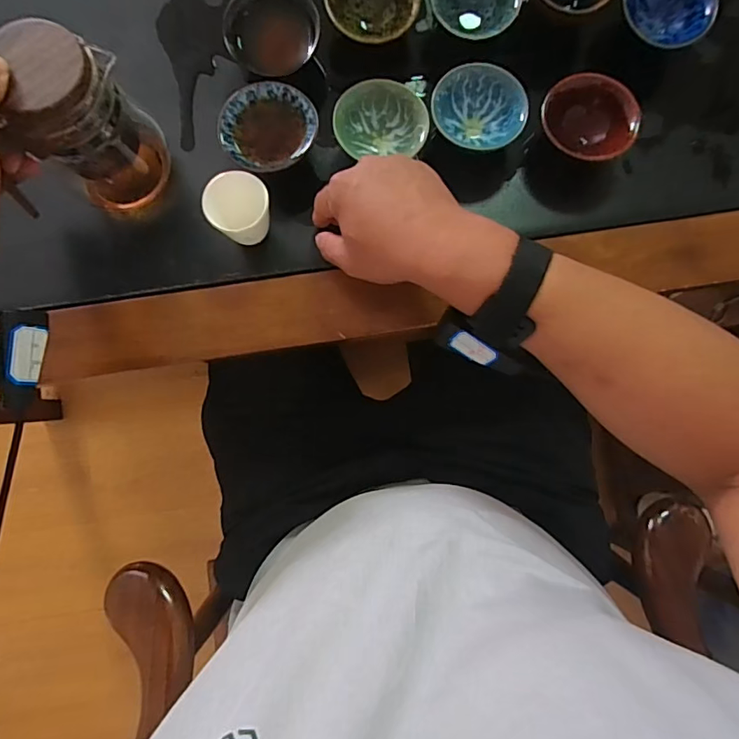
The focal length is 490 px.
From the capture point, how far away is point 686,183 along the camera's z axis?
449 millimetres

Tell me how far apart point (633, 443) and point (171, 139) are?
0.473 m

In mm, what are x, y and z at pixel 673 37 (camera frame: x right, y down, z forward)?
(293, -321, 458)

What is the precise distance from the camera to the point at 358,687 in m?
0.250

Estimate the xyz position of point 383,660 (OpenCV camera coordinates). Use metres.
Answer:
(0.008, 0.156, 0.265)

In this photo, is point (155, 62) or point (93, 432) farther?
point (93, 432)

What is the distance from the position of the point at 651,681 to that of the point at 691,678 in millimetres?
21

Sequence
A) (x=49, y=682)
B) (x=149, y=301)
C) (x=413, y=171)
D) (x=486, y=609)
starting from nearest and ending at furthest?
(x=486, y=609)
(x=413, y=171)
(x=149, y=301)
(x=49, y=682)

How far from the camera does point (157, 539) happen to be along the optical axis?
1118 mm

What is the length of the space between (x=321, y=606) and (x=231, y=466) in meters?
0.314

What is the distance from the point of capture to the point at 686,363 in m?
0.278

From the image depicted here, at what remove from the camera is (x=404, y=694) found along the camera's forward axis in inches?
9.69

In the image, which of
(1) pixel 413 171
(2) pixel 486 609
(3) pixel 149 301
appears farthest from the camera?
(3) pixel 149 301

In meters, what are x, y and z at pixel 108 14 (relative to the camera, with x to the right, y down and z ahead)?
(-0.254, -0.346, 0.467)

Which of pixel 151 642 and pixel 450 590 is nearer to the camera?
pixel 450 590

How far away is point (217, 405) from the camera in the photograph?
593mm

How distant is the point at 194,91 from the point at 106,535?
102.2 centimetres

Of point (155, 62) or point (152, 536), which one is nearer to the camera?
point (155, 62)

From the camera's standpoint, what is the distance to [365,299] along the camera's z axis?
1.459 feet

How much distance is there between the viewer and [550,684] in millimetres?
238

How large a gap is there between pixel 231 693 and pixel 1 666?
1142 mm

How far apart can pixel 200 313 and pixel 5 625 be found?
1.061m

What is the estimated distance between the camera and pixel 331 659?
26.7 cm
